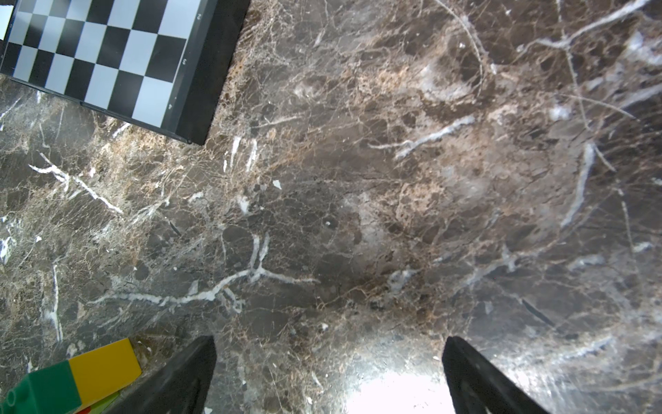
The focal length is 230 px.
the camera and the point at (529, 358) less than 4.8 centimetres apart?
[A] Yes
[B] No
[B]

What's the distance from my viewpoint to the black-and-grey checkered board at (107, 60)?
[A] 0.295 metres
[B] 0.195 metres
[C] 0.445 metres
[B]

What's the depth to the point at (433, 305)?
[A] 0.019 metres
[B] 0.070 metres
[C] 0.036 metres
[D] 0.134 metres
[D]

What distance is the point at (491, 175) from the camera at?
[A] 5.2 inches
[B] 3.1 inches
[A]

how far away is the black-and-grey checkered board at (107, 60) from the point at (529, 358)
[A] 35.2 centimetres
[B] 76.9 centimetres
[A]

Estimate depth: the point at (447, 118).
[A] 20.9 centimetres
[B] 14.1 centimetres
[B]

